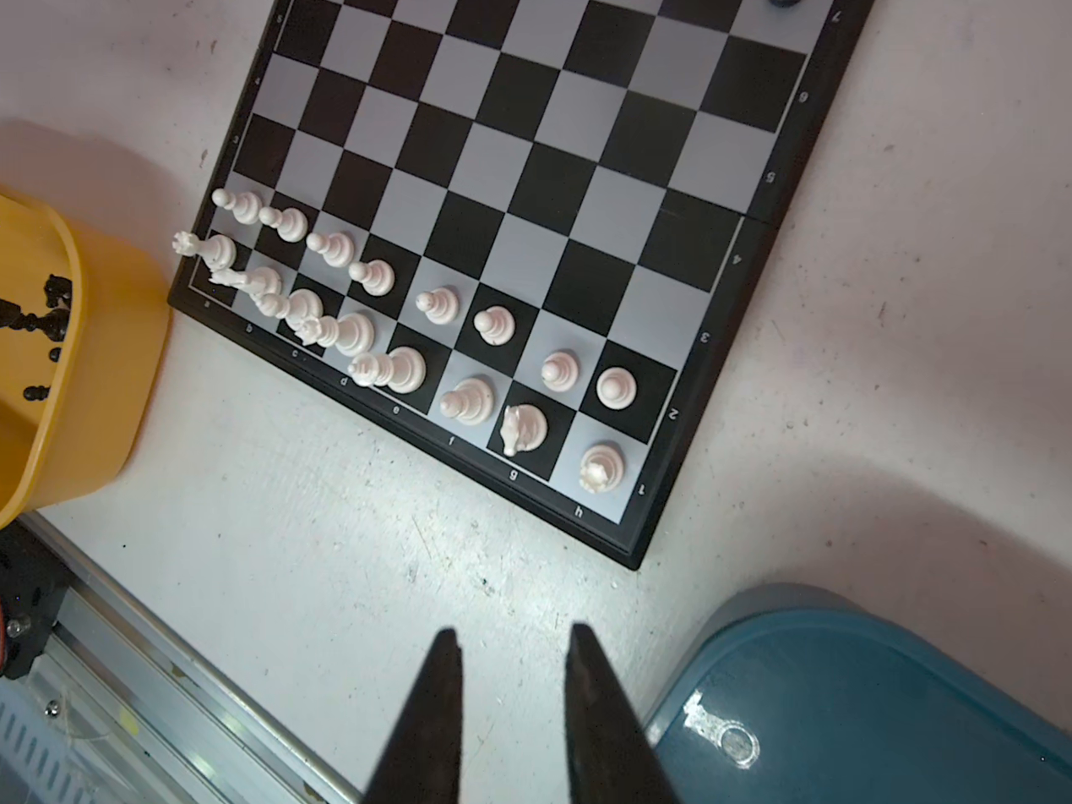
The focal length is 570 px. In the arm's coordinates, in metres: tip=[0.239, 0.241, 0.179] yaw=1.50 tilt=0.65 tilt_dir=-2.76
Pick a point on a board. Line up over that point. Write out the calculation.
Board: pixel (516, 118)
Going straight down, the gripper lands at: (613, 503)
Offset right in the picture ≈ -0.040 m
Offset up in the picture ≈ 0.161 m
Picture right, in the arm's axes = (cos(yaw), sin(yaw)) = (cos(1.50), sin(1.50)) = (0.071, 0.997)
Picture up, in the arm's axes = (-sin(yaw), cos(yaw)) = (-0.997, 0.071)
Move = offset right · picture right + offset up · picture up = -0.040 · (0.071, 0.997) + 0.161 · (-0.997, 0.071) = (-0.163, -0.028) m
Goal = tip + move = (0.239, 0.241) + (-0.163, -0.028) = (0.076, 0.213) m
Length of the move = √((-0.163)² + (-0.028)²) = 0.165 m
Lined up to begin with (within 0.02 m)? 0.165 ≥ 0.02, so no
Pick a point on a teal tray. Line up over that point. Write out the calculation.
Teal tray: pixel (911, 725)
Going straight down, the gripper lands at: (613, 503)
Offset right in the picture ≈ 0.091 m
Offset up in the picture ≈ -0.048 m
Picture right, in the arm's axes = (cos(yaw), sin(yaw)) = (cos(1.50), sin(1.50)) = (0.071, 0.997)
Picture up, in the arm's axes = (-sin(yaw), cos(yaw)) = (-0.997, 0.071)
Move = offset right · picture right + offset up · picture up = 0.091 · (0.071, 0.997) + (-0.048) · (-0.997, 0.071) = (0.054, 0.087) m
Goal = tip + move = (0.239, 0.241) + (0.054, 0.087) = (0.293, 0.328) m
Length of the move = √(0.054² + 0.087²) = 0.102 m
Lined up to begin with (within 0.02 m)? 0.102 ≥ 0.02, so no
